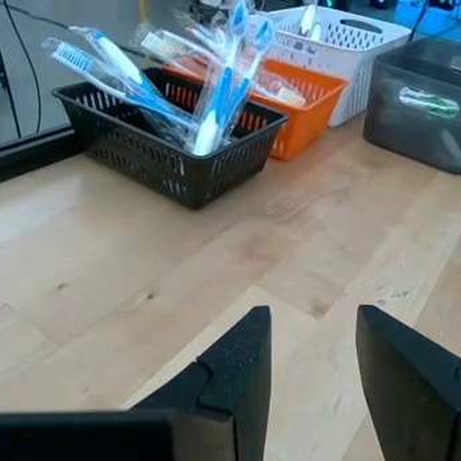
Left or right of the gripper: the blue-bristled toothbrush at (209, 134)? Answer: left
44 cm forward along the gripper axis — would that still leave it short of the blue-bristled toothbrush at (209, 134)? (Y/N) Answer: N
